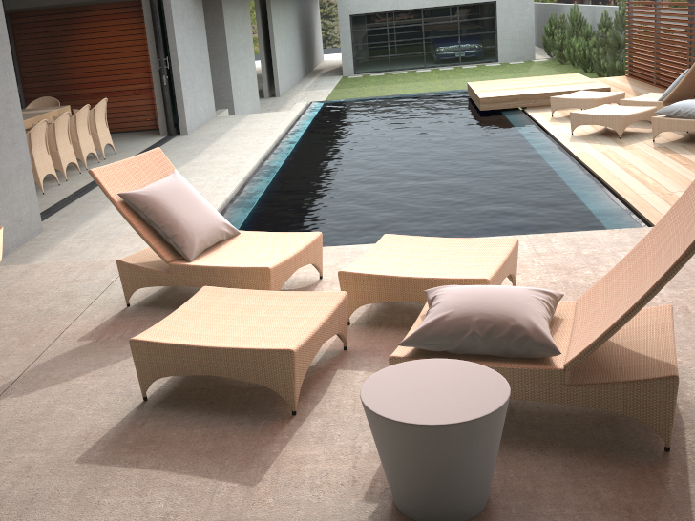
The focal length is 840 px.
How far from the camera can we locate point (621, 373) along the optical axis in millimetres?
3069

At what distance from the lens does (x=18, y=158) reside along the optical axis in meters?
7.75

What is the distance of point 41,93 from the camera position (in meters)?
18.4

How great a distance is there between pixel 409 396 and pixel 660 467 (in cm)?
93

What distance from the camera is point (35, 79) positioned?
18.3 meters

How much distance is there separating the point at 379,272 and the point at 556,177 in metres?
4.87

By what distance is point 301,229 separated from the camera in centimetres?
751

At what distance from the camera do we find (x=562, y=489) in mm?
2848

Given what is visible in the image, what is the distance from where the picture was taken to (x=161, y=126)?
45.8 feet

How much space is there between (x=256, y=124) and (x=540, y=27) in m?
23.2

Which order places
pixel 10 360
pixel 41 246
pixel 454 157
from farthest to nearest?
1. pixel 454 157
2. pixel 41 246
3. pixel 10 360

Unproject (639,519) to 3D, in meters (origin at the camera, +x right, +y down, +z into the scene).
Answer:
(0.89, 0.79, 2.67)

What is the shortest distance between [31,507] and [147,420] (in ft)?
2.18

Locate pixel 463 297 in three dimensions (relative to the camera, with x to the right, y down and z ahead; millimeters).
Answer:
(454, 143, 3353)

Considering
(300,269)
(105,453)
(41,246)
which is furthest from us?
(41,246)

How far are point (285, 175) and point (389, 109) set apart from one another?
551cm

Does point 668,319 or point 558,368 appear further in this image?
point 668,319

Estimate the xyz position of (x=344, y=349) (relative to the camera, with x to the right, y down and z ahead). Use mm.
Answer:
(-18, 427, 4072)

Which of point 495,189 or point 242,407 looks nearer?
point 242,407

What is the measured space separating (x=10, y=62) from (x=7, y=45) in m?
0.16

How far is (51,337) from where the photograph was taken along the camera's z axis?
179 inches

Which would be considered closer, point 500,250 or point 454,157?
point 500,250

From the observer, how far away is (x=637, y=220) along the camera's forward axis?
6.91 metres
